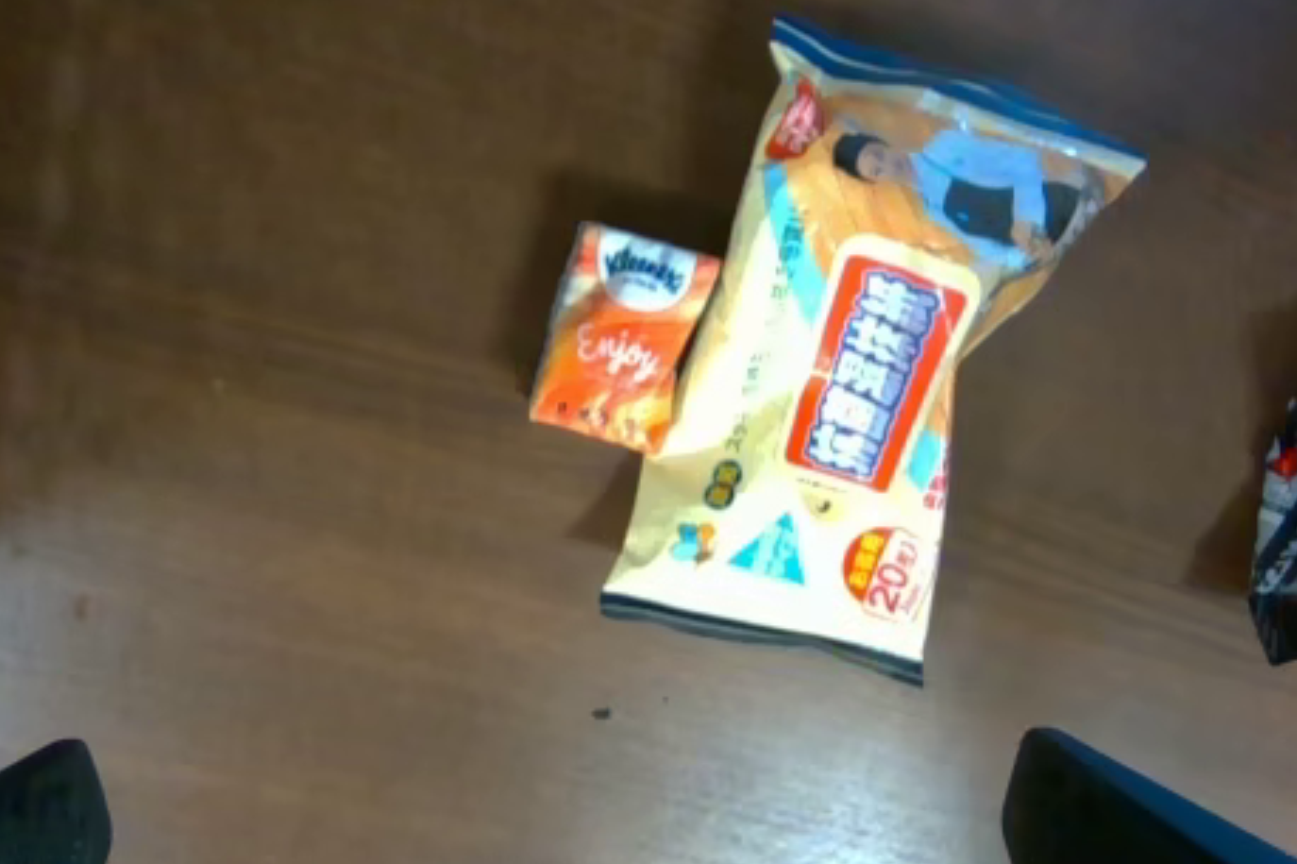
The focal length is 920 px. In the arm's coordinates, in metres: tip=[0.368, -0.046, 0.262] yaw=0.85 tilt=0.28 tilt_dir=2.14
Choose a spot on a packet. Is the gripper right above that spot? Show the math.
Packet: pixel (930, 188)
Spot straight below the gripper: (509, 418)
Offset right in the picture: about 0.140 m
Offset up in the picture: about 0.084 m
Picture right, in the arm's axes = (cos(yaw), sin(yaw)) = (cos(0.85), sin(0.85)) = (0.660, 0.751)
Picture up, in the arm's axes = (-sin(yaw), cos(yaw)) = (-0.751, 0.660)
Move = offset right * picture right + offset up * picture up = 0.140 * (0.660, 0.751) + 0.084 * (-0.751, 0.660) = (0.029, 0.161) m
Target = tip + move = (0.368, -0.046) + (0.029, 0.161) = (0.397, 0.115) m
Length of the move = sqrt(0.029^2 + 0.161^2) = 0.164 m
Lined up (within 0.02 m)? 0.164 >= 0.02, so no
